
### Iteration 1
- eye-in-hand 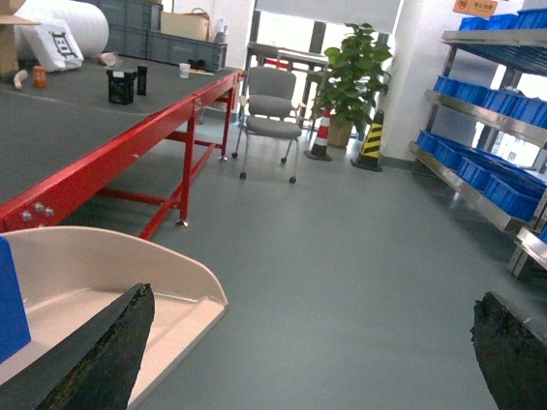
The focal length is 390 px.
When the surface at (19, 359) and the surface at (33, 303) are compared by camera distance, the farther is the surface at (33, 303).
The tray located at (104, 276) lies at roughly 334 millimeters from the camera.
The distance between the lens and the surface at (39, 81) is 1610 millimeters.
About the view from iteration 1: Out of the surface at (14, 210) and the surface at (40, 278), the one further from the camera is the surface at (14, 210).

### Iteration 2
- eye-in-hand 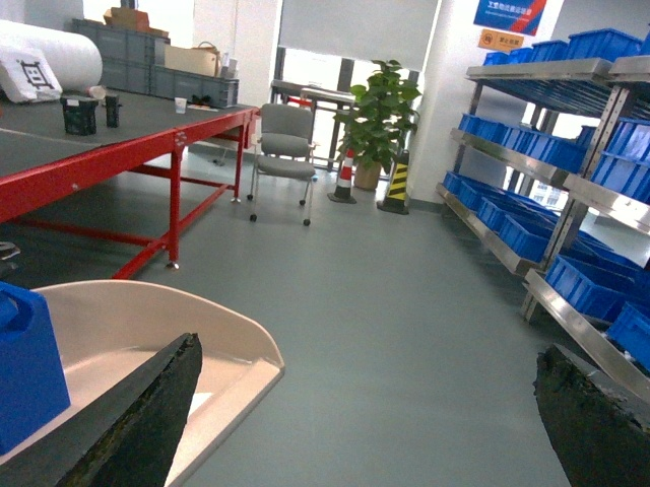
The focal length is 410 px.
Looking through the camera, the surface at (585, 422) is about 83 millimeters away.
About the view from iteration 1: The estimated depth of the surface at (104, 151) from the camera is 1101 millimeters.
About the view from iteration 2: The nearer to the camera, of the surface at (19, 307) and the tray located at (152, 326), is the surface at (19, 307).
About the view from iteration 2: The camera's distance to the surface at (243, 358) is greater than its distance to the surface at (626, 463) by 249 millimeters.
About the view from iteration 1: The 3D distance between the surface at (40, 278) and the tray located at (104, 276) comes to 48 millimeters.
